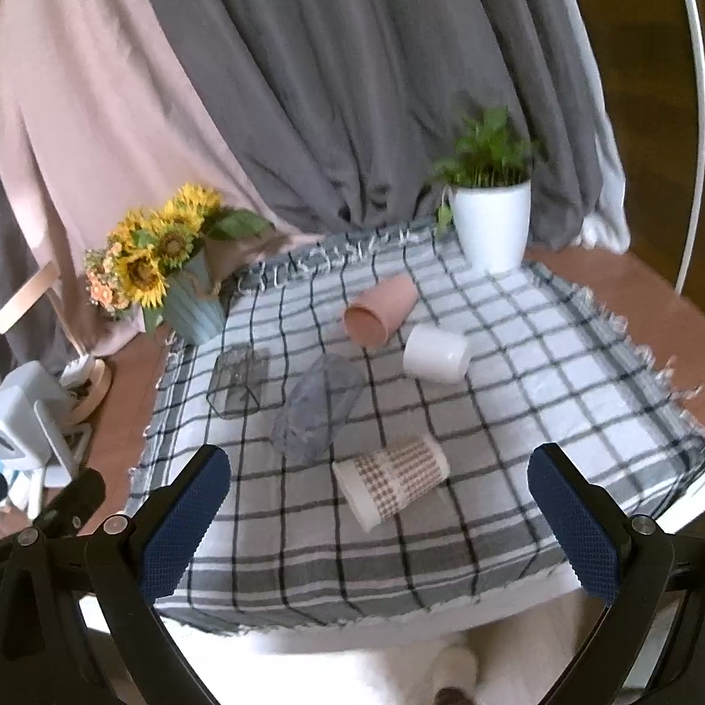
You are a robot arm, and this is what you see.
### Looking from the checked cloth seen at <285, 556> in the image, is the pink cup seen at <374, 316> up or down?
up

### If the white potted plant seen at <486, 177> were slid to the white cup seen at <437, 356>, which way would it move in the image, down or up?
down

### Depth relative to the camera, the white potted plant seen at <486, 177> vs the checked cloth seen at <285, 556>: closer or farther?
farther

